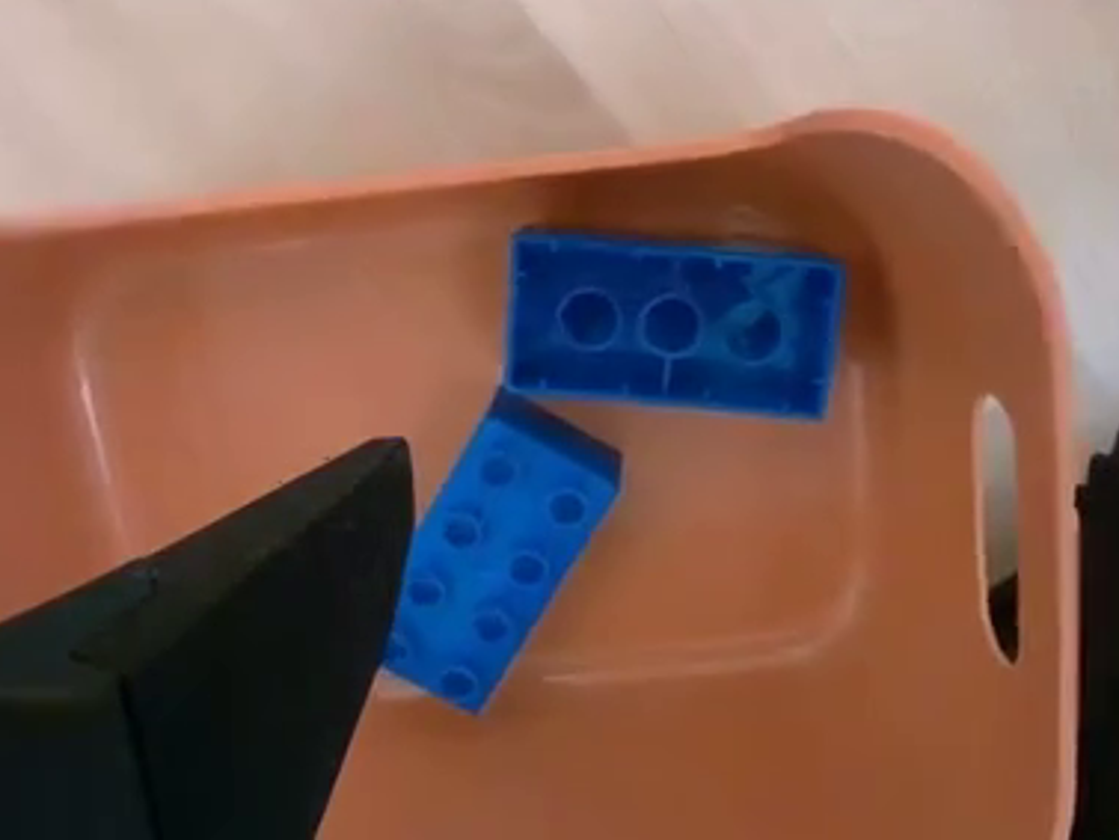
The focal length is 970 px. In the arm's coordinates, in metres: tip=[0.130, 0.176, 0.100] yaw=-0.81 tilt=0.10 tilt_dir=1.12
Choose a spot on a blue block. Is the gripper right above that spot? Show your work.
Blue block: pixel (648, 322)
Going straight down, the gripper lands at: (714, 301)
Gap right in the picture ≈ -0.013 m
Gap up in the picture ≈ -0.005 m
Picture right, in the arm's axes = (cos(yaw), sin(yaw)) = (cos(-0.81), sin(-0.81)) = (0.689, -0.724)
Picture up, in the arm's axes = (-sin(yaw), cos(yaw)) = (0.724, 0.689)
Move = gap right × picture right + gap up × picture up = -0.013 × (0.689, -0.724) + (-0.005) × (0.724, 0.689) = (-0.013, 0.006) m
Goal = tip + move = (0.130, 0.176) + (-0.013, 0.006) = (0.117, 0.182) m
Length of the move = √((-0.013)² + 0.006²) = 0.014 m
Lined up (within 0.02 m)? 0.014 < 0.02, so yes
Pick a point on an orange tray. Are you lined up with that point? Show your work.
Orange tray: pixel (40, 384)
Going straight down, the gripper lands at: (714, 301)
Gap right in the picture ≈ -0.142 m
Gap up in the picture ≈ -0.023 m
Picture right, in the arm's axes = (cos(yaw), sin(yaw)) = (cos(-0.81), sin(-0.81)) = (0.689, -0.724)
Picture up, in the arm's axes = (-sin(yaw), cos(yaw)) = (0.724, 0.689)
Move = gap right × picture right + gap up × picture up = -0.142 × (0.689, -0.724) + (-0.023) × (0.724, 0.689) = (-0.114, 0.087) m
Goal = tip + move = (0.130, 0.176) + (-0.114, 0.087) = (0.016, 0.263) m
Length of the move = √((-0.114)² + 0.087²) = 0.143 m
Lined up (within 0.02 m)? 0.143 ≥ 0.02, so no
